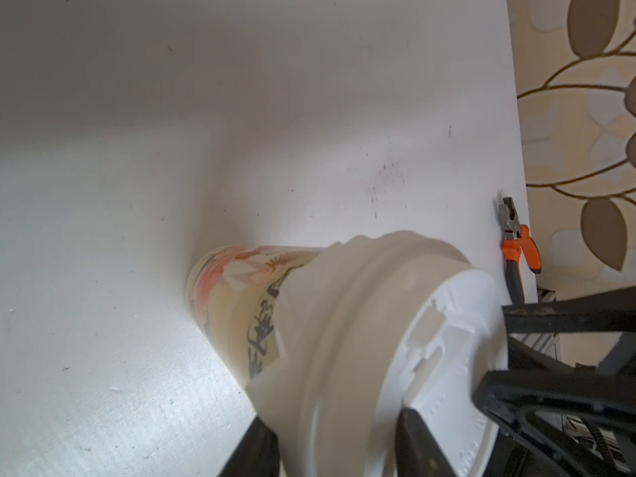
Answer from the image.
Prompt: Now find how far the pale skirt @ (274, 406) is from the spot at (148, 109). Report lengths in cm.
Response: about 18.8cm

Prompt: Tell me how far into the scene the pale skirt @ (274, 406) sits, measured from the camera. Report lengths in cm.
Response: about 8.9cm

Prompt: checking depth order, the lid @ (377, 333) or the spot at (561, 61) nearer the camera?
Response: the lid @ (377, 333)

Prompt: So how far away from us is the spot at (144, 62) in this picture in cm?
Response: about 20.6cm

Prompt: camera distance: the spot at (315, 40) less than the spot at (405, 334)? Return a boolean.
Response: false

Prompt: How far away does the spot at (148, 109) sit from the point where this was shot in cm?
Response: about 20.8cm

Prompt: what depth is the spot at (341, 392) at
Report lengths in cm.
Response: about 8.1cm

